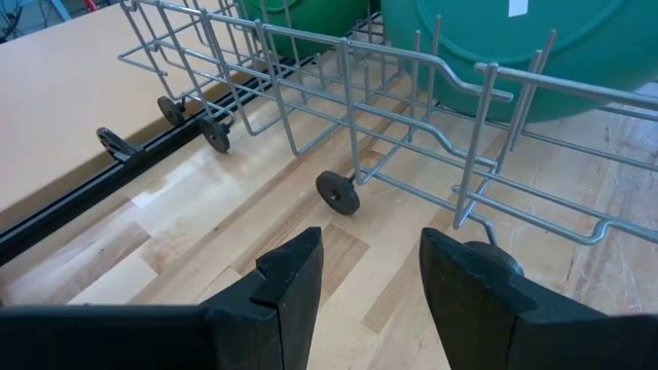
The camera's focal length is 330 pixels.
Need depth of point (513, 62) from the camera. around 9.5 inches
Depth ordering question: point (593, 49) in front of point (544, 294) relative to the camera? nope
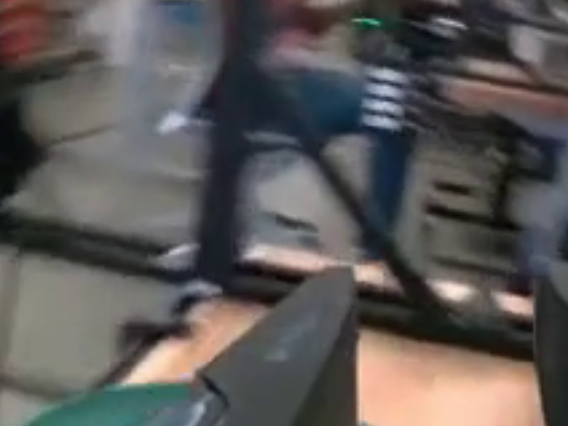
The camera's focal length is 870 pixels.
Need depth of point (172, 419) from the camera. around 2.7 inches
Depth ordering question: point (373, 105) in front of point (250, 285) relative to the camera? nope
